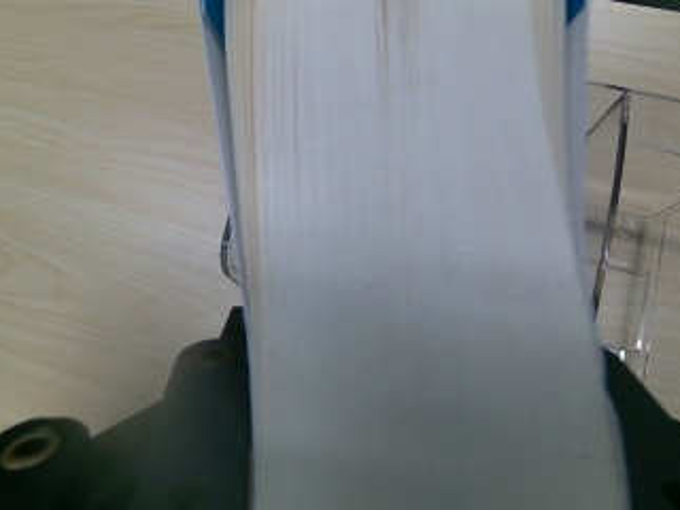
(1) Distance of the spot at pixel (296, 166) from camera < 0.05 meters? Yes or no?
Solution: no
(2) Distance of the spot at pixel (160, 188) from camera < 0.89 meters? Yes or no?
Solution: yes
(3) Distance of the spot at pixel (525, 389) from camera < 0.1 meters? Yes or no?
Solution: yes
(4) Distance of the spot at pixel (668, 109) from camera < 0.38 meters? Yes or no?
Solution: yes
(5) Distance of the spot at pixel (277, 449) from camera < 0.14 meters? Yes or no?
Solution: yes
